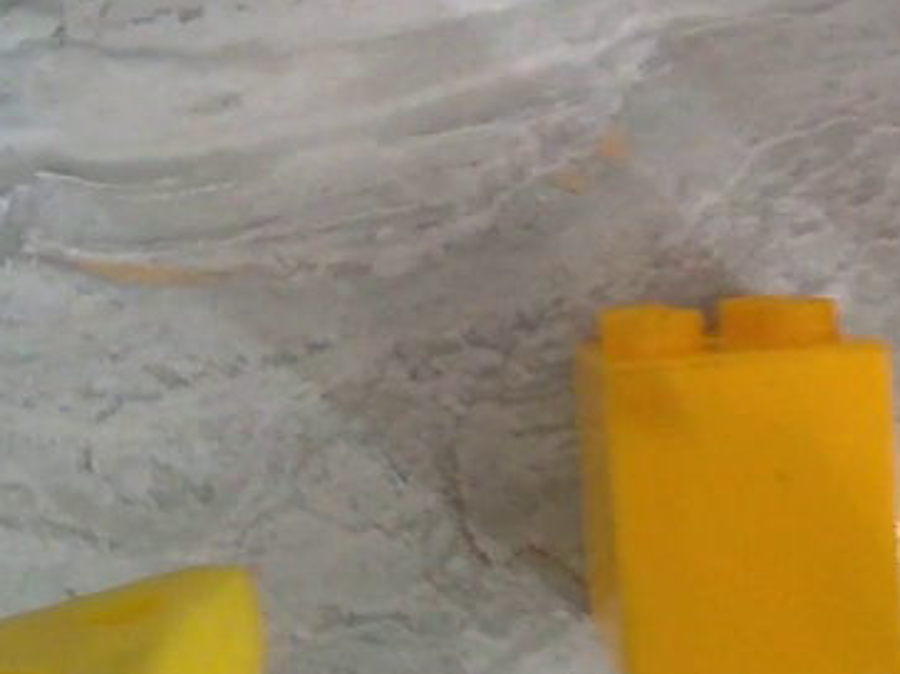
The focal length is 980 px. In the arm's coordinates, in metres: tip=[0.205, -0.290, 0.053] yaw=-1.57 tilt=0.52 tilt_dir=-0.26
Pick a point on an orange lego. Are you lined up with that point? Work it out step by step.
Orange lego: at (737, 447)
Spot straight below the gripper: (574, 568)
Offset right in the picture ~ 0.016 m
Offset up in the picture ~ 0.015 m
Picture right, in the arm's axes = (cos(yaw), sin(yaw)) = (cos(-1.57), sin(-1.57)) = (0.001, -1.000)
Picture up, in the arm's axes = (-sin(yaw), cos(yaw)) = (1.000, 0.001)
Move = offset right * picture right + offset up * picture up = 0.016 * (0.001, -1.000) + 0.015 * (1.000, 0.001) = (0.015, -0.016) m
Target = tip + move = (0.205, -0.290) + (0.015, -0.016) = (0.220, -0.306) m
Distance to move = sqrt(0.015**2 + (-0.016)**2) = 0.022 m
Lined up (within 0.02 m)? 0.022 >= 0.02, so no
